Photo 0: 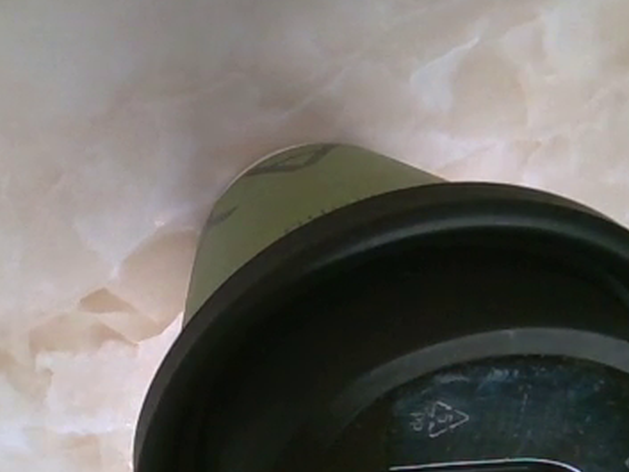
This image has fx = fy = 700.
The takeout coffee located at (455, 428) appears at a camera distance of nine centimetres.
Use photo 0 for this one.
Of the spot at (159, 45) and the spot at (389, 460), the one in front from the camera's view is the spot at (389, 460).
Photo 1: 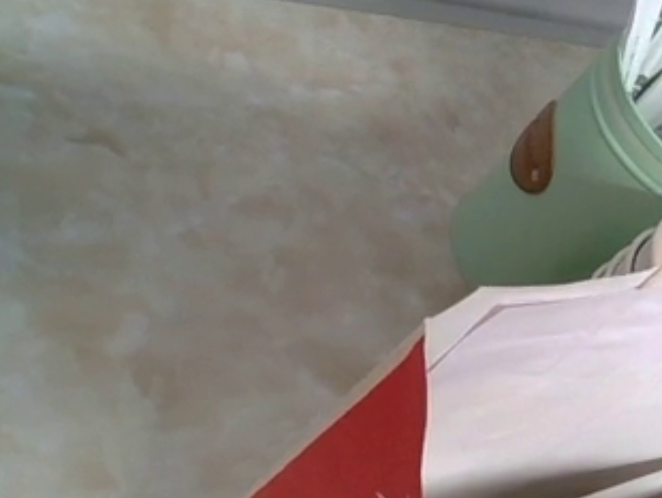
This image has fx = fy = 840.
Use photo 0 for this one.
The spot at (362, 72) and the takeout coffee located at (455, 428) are thirteen centimetres apart.
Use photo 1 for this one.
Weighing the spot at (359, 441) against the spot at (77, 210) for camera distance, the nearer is the spot at (359, 441).
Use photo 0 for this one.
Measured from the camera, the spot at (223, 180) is nineteen centimetres away.
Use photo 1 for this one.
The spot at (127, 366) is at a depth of thirty-nine centimetres.
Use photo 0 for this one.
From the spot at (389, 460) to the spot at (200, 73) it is thirteen centimetres.
